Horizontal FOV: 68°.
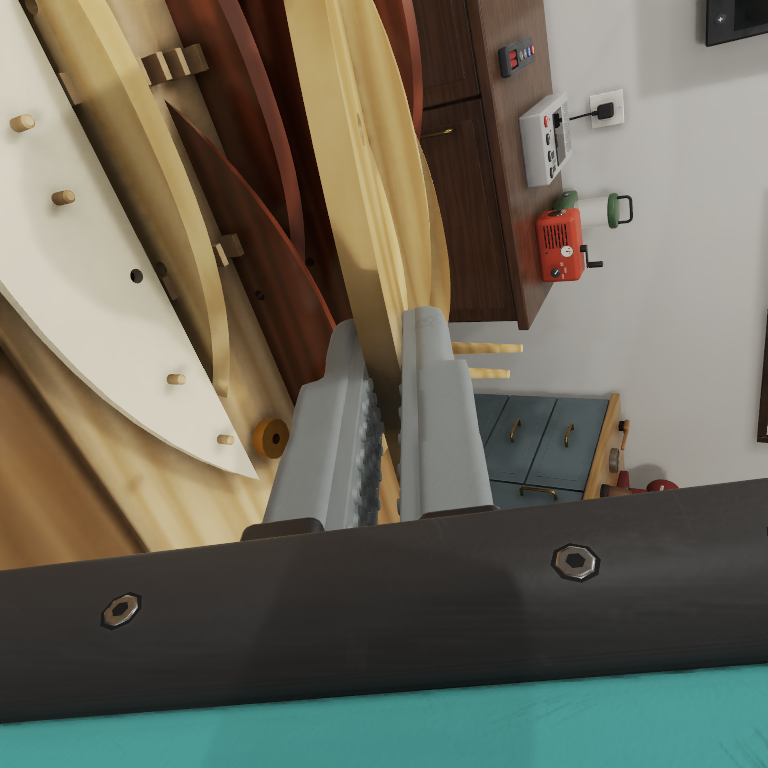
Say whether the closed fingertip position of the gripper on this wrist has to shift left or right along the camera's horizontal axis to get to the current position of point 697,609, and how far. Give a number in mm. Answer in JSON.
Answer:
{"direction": "right", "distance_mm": 25}

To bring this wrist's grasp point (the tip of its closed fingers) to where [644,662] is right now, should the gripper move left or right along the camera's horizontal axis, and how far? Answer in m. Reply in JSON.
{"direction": "right", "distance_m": 0.020}

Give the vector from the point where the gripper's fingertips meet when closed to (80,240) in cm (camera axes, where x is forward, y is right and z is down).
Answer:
(8.3, -12.9, -4.9)

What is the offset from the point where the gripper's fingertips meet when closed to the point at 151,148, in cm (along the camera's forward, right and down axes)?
(8.2, -9.9, -8.7)

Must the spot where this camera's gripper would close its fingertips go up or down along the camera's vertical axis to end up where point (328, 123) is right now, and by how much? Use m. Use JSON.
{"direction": "up", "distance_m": 0.038}

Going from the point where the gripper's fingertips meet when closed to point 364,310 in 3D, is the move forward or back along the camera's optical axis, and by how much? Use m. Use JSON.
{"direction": "back", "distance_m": 0.033}

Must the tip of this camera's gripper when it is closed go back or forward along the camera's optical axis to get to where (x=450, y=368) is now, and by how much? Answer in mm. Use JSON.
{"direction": "back", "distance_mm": 36}

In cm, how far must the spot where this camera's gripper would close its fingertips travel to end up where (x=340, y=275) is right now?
22.6

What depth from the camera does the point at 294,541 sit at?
6.8cm

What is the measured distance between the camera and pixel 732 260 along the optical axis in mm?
1587

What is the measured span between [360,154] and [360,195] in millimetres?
12

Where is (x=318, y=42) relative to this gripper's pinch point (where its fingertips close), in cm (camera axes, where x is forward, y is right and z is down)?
(-5.2, -1.4, -5.0)

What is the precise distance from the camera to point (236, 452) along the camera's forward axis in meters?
0.316

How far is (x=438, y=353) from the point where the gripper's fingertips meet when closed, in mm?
30

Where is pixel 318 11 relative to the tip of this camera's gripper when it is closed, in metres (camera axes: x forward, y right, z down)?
(-0.054, -0.014, -0.054)

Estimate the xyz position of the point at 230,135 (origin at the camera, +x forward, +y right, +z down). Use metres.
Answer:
(0.311, -0.084, -0.137)

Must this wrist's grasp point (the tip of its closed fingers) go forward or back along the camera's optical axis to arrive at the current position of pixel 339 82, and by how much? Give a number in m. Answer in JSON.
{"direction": "back", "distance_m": 0.052}

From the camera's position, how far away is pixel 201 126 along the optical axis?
1.000 ft

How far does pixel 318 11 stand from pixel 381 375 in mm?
70
